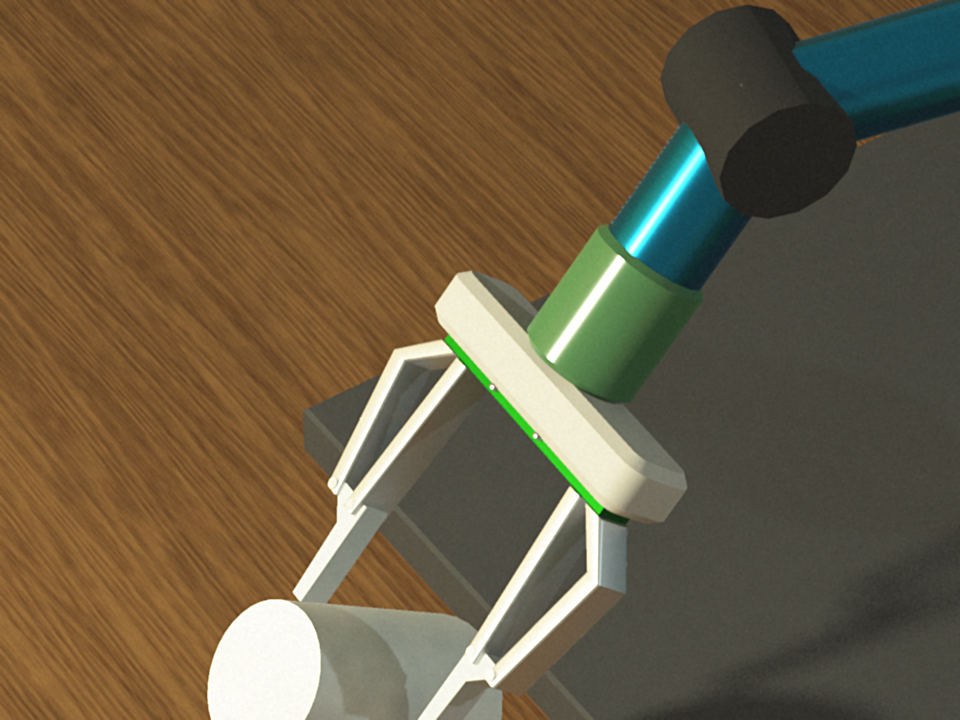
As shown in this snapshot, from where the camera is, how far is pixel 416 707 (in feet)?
5.377

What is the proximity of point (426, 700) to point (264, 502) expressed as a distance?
150.6 centimetres

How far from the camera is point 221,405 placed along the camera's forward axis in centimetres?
321.5

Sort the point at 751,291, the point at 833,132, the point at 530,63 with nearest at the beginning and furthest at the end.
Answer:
the point at 833,132 < the point at 751,291 < the point at 530,63

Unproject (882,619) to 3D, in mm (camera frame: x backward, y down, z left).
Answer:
(-1860, 117, -181)

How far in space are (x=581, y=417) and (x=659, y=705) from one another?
0.896 feet

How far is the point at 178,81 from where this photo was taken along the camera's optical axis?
137.30 inches

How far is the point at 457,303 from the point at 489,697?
159 millimetres

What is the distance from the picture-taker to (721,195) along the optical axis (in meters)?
1.578

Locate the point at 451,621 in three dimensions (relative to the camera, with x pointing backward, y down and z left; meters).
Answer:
(-1.685, 0.107, 0.012)

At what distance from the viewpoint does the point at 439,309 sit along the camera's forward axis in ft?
5.430

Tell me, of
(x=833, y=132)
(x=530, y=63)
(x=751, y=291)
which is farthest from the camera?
(x=530, y=63)

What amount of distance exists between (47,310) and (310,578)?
1.634 metres

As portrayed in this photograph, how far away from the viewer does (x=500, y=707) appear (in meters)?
1.666

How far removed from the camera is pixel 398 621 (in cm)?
165.9

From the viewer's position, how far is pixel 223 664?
164.9 centimetres

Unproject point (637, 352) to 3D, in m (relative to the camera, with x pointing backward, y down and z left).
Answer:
(-1.596, -0.003, -0.061)

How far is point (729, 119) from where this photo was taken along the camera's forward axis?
1.559m

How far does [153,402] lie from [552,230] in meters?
0.370

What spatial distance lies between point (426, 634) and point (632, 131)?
5.955ft

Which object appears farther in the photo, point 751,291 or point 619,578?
point 751,291

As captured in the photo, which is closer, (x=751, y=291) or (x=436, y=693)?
(x=436, y=693)

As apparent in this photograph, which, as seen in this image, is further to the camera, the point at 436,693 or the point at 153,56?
the point at 153,56
